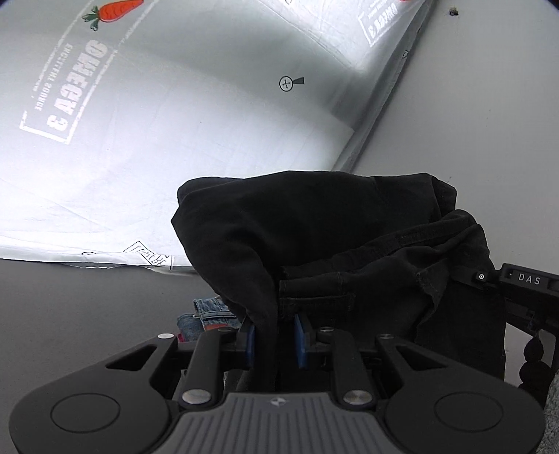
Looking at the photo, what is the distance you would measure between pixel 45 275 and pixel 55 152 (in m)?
0.217

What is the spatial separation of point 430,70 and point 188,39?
1.685 feet

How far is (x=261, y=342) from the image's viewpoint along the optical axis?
11.8 cm

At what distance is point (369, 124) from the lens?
0.580m

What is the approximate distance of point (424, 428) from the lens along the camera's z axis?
4.1cm

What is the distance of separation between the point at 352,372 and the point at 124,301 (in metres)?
0.443

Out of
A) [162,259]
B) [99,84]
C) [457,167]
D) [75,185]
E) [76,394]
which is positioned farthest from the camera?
[162,259]

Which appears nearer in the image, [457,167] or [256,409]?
[256,409]

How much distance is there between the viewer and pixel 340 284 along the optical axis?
0.142m

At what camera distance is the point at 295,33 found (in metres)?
0.369

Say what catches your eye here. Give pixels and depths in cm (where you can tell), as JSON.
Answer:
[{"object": "grey table", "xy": [58, 309], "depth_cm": 30.5}, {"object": "printed sheet", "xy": [168, 152], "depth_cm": 38.4}, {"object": "black trousers", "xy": [332, 243]}]

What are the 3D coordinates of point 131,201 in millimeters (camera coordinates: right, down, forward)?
(-239, -46, 397)

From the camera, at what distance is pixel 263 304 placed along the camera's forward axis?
4.89 inches

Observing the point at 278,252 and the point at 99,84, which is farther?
the point at 99,84

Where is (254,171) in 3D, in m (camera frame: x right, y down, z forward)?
(-0.046, -0.105, 0.505)

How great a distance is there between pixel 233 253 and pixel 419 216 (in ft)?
0.466

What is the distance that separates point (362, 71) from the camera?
499mm

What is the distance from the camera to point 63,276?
36.1cm
